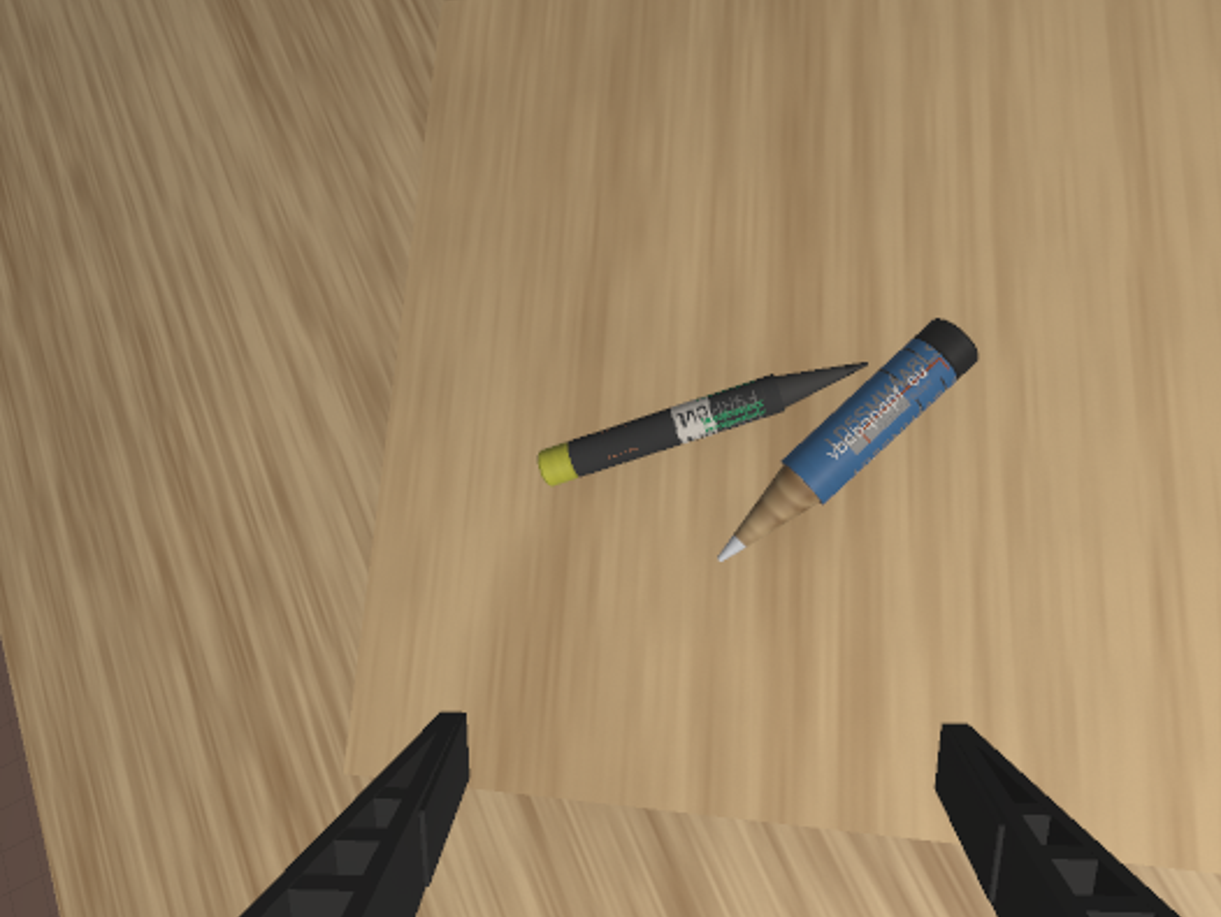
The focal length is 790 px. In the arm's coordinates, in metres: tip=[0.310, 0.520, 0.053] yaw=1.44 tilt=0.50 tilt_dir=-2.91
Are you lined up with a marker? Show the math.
Marker: at (685, 423)
Where the gripper would land: (752, 694)
Offset right in the image ≈ -0.018 m
Offset up in the image ≈ 0.082 m
Image right, in the arm's axes = (cos(yaw), sin(yaw)) = (cos(1.44), sin(1.44)) = (0.130, 0.991)
Image up, in the arm's axes = (-sin(yaw), cos(yaw)) = (-0.991, 0.130)
Move = offset right × image right + offset up × image up = -0.018 × (0.130, 0.991) + 0.082 × (-0.991, 0.130) = (-0.084, -0.007) m
New position = tip + move = (0.310, 0.520) + (-0.084, -0.007) = (0.226, 0.513) m
Distance to move = √((-0.084)² + (-0.007)²) = 0.084 m
Lined up (within 0.02 m)? 0.084 ≥ 0.02, so no
